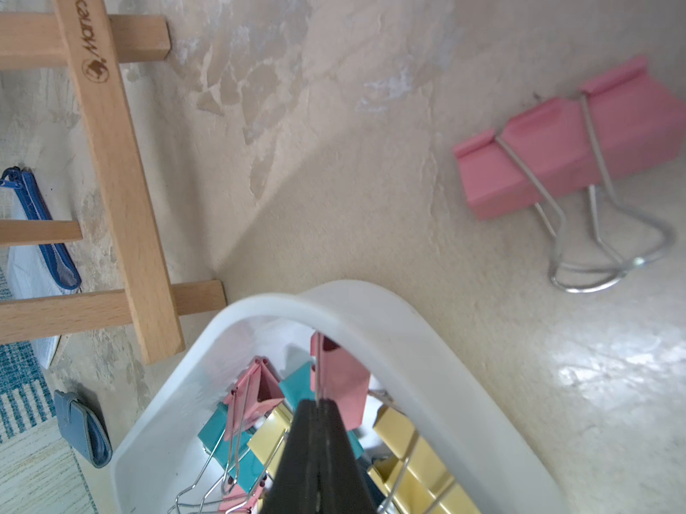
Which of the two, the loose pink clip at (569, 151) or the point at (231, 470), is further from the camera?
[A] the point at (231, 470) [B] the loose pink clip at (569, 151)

A

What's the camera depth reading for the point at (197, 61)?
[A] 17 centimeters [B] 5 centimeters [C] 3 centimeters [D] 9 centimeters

A

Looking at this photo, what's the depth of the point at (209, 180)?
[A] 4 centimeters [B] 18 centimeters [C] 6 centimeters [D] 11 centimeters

B

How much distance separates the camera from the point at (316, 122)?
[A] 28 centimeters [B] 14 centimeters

B

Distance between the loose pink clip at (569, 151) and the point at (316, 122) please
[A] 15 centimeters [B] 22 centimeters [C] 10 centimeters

C

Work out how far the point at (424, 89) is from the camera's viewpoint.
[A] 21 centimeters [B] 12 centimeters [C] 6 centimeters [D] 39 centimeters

B

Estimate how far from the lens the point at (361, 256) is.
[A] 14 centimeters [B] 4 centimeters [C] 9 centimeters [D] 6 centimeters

A

